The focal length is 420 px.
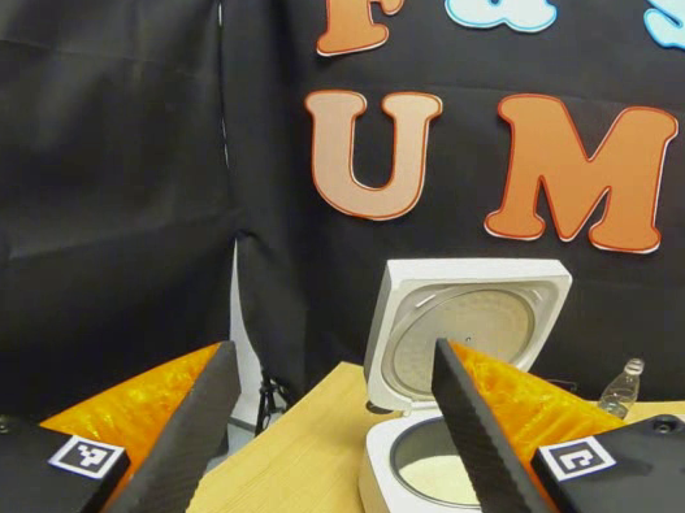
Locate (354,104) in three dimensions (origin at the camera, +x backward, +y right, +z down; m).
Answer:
(-0.795, 0.025, -0.351)

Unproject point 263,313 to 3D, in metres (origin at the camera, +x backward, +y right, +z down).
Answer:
(-1.070, -0.205, 0.175)

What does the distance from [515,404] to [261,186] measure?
919 mm

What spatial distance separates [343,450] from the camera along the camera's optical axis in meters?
0.617

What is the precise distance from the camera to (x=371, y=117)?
2.578ft

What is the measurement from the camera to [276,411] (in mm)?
1242

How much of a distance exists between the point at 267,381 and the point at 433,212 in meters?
0.762

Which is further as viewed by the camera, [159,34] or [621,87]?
[159,34]

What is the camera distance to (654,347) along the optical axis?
2.141 feet

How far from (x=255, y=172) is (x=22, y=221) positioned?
560mm

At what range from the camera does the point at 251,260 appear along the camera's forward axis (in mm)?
1029

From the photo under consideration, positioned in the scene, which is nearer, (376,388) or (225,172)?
(376,388)

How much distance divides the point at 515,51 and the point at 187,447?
0.824 m

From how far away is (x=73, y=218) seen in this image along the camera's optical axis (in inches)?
24.05

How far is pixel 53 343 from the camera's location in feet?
1.946

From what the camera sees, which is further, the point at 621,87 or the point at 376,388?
the point at 621,87

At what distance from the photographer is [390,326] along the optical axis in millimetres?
401
